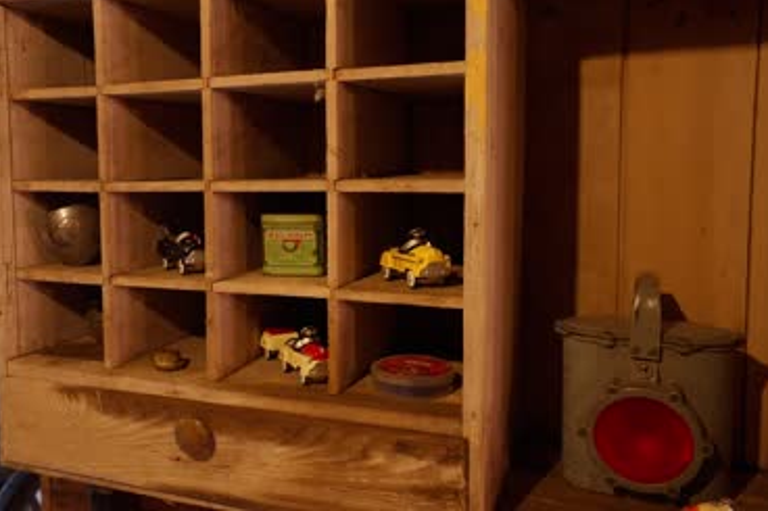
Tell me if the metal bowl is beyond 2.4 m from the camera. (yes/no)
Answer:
no
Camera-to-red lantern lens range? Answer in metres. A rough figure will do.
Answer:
1.3
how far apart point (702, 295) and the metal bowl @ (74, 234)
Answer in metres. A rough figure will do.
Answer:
0.8
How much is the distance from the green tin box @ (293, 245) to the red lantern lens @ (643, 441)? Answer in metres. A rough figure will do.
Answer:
0.4
